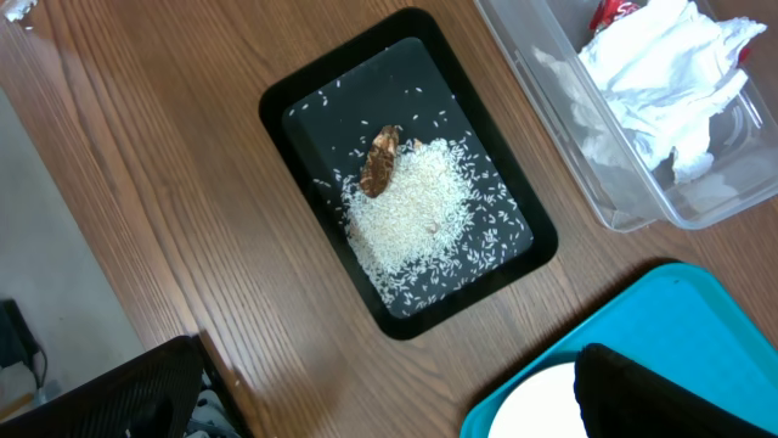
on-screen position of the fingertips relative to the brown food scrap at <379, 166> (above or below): below
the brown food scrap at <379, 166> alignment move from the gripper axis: 1.1 centimeters to the left / 5.0 centimeters down
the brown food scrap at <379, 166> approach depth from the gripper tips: 30.1 centimeters
